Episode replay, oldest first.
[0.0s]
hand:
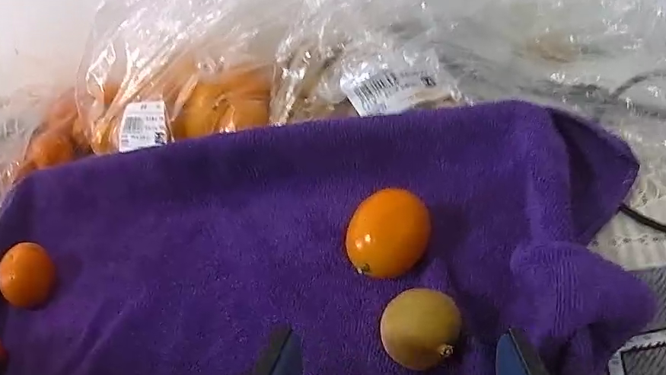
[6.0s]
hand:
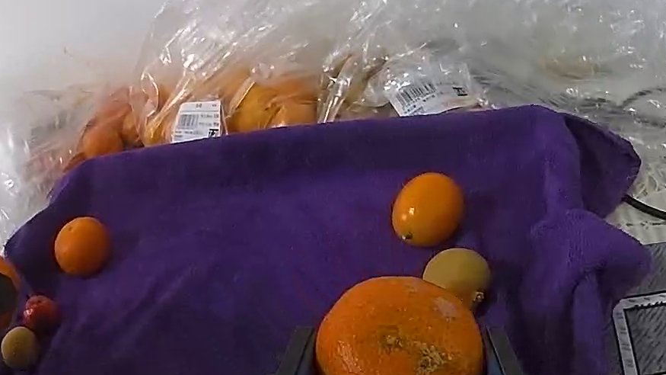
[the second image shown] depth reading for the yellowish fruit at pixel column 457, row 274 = 182 millimeters.
